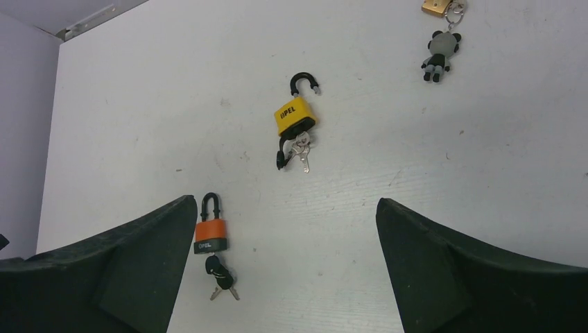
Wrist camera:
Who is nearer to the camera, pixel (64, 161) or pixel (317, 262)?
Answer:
pixel (317, 262)
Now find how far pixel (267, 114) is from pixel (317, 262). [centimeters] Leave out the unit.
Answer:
20.8
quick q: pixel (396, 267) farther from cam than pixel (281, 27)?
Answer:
no
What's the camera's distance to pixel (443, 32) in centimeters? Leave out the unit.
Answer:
33.8
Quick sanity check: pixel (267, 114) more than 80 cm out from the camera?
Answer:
no
